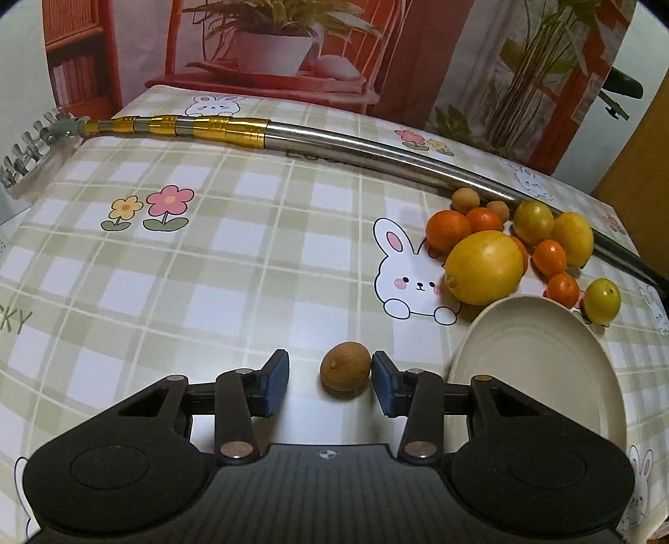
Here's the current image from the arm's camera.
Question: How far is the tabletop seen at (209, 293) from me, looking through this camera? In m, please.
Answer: 0.183 m

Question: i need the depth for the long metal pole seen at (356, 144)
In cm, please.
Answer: 26.8 cm

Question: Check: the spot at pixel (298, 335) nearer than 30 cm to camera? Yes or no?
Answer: Yes

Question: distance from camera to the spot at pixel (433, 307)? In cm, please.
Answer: 20.7 cm

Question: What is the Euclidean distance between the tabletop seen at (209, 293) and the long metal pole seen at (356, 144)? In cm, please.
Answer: 18.7 cm

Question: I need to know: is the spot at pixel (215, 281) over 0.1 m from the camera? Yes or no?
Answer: Yes

